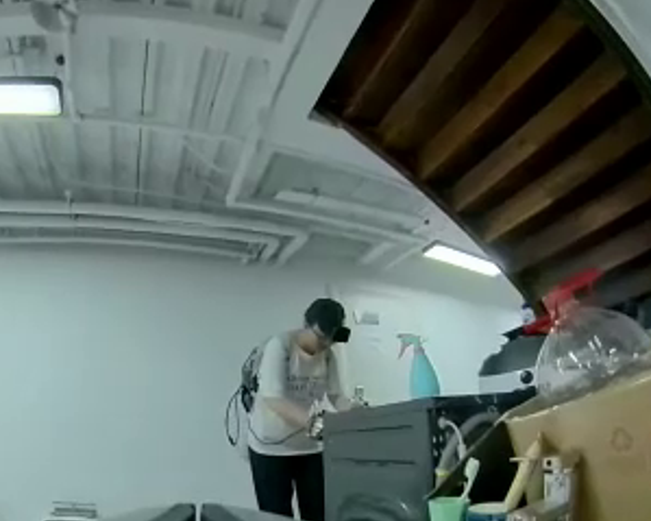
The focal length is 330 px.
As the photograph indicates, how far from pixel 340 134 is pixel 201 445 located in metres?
2.179

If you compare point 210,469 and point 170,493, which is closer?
point 170,493

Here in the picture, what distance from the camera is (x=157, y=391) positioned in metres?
1.890

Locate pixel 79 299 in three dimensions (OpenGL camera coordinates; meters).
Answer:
(-1.716, -0.211, -1.885)

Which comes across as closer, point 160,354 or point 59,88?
point 59,88

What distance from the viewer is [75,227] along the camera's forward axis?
198.2 centimetres

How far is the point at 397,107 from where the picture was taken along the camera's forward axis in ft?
6.266

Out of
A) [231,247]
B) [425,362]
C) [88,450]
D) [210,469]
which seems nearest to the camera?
[425,362]

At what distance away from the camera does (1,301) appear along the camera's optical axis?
5.055ft

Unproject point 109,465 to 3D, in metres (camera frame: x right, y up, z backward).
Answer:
(-1.284, -1.275, -1.475)

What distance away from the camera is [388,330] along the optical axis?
3332 mm

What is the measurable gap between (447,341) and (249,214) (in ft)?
8.455

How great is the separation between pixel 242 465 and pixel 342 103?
2.388 meters

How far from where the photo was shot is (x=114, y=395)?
5.612 ft

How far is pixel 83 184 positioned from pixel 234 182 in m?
1.156

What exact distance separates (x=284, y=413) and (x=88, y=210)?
5.918 ft

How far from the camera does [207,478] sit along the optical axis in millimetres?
1779

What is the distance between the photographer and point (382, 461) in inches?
34.43

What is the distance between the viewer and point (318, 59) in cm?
158.1

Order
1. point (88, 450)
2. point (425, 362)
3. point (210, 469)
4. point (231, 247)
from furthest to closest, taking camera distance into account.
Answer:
point (231, 247)
point (210, 469)
point (88, 450)
point (425, 362)

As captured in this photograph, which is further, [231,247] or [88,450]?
[231,247]

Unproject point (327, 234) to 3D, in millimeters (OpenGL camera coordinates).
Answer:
(22, 237, -3140)

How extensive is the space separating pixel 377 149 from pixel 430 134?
1.019 ft
